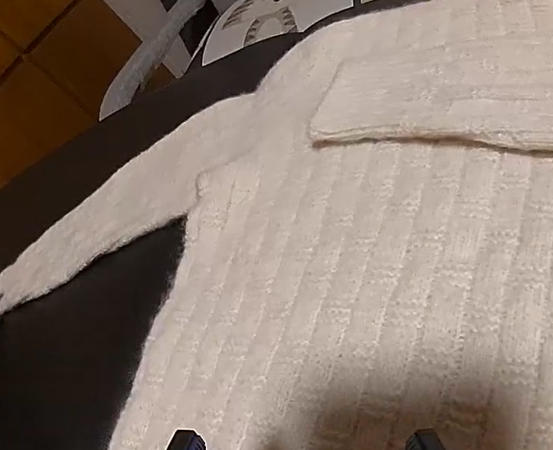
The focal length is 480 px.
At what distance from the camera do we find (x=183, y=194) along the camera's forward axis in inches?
14.40

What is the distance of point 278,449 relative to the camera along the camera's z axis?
0.610 ft

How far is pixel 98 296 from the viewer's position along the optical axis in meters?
0.366

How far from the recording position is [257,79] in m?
0.493

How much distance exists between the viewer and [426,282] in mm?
204

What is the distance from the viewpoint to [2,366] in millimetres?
418

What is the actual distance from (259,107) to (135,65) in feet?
2.082

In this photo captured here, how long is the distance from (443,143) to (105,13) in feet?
5.347

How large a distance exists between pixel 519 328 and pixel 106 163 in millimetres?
559

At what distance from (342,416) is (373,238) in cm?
9.0

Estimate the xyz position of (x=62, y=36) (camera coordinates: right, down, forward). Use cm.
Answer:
(-68.6, -63.9, 137.3)

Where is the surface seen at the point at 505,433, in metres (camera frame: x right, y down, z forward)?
(0.081, 0.070, 0.143)

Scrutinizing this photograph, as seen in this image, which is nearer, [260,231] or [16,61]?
[260,231]

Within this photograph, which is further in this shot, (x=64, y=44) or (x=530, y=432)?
(x=64, y=44)

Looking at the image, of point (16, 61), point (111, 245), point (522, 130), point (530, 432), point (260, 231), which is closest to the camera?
point (530, 432)

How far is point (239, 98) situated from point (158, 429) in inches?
11.39

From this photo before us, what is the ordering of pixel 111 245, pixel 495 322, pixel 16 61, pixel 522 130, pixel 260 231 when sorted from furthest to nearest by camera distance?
1. pixel 16 61
2. pixel 111 245
3. pixel 260 231
4. pixel 522 130
5. pixel 495 322

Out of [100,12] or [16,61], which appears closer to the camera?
[16,61]

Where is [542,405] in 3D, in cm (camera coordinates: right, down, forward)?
(9.5, 6.0, 14.4)

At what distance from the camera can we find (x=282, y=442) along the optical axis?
187 millimetres

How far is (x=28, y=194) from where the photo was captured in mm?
802

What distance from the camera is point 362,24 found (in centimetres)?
37.4

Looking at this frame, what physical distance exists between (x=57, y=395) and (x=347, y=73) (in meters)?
0.317
